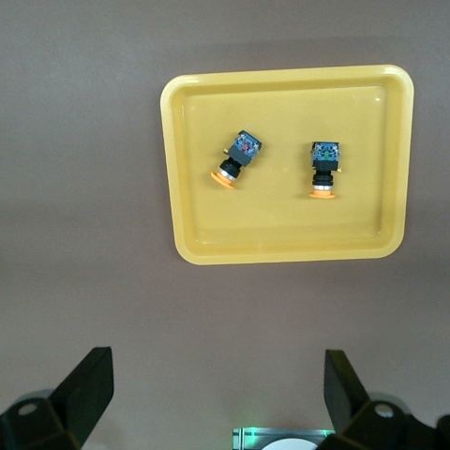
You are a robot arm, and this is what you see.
Operator: Can you estimate how wide the yellow tray actually is?
[1] 52.9 cm [2] 33.3 cm
Robot: 2
Operator: What's the camera's distance to the yellow tray?
[1] 106.3 cm [2] 28.7 cm [3] 55.2 cm [4] 204.5 cm
Robot: 3
